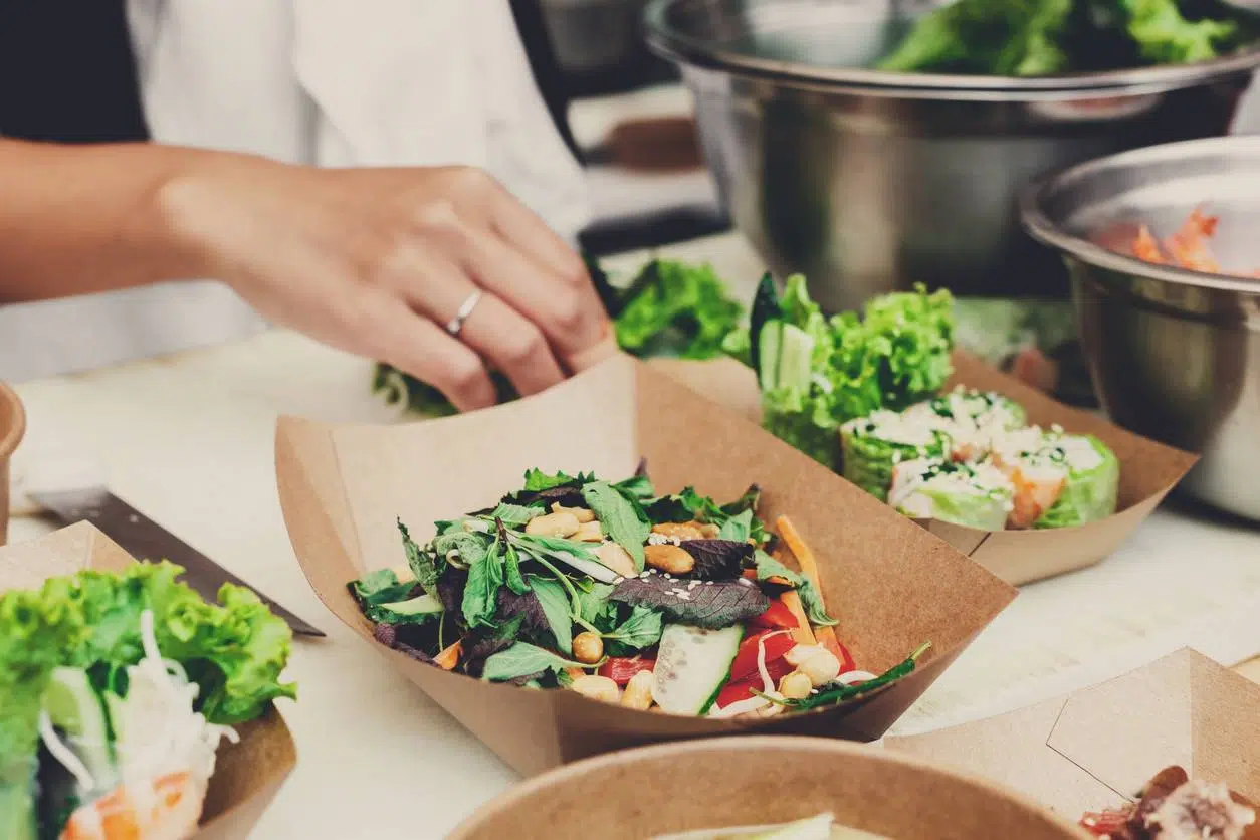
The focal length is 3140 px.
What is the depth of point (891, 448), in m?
1.17
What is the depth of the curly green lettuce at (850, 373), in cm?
120.1
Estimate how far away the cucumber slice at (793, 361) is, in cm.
120.2
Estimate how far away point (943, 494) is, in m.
1.14
